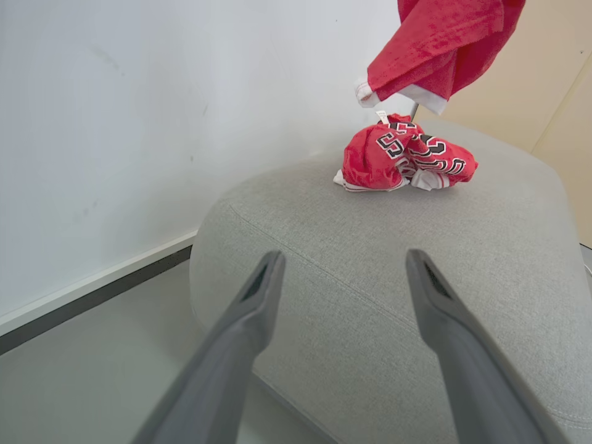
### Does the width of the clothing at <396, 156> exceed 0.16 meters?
no

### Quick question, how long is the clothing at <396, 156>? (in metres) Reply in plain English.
At its longest, the clothing at <396, 156> measures roughly 0.179 meters.

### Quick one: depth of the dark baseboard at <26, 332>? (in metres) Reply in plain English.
By my estimate, the dark baseboard at <26, 332> is 0.479 meters from the camera.

